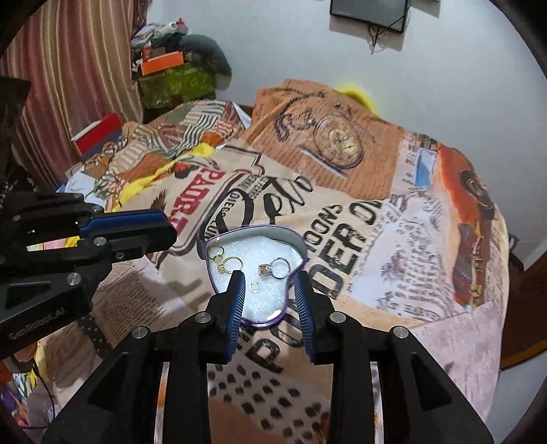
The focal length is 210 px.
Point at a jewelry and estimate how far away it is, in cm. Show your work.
Pixel: (221, 265)
Edges: (219, 269), (242, 260)
Span in pixels = √((242 − 219)² + (269 − 260)²) = 25 px
Actual span ≈ 2.5 cm
Depth = focal length × actual span ÷ span in pixels = 210 × 2.5 ÷ 25 = 21.0 cm
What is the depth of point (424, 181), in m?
0.423
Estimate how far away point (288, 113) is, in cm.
43.0
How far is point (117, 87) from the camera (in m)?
1.019
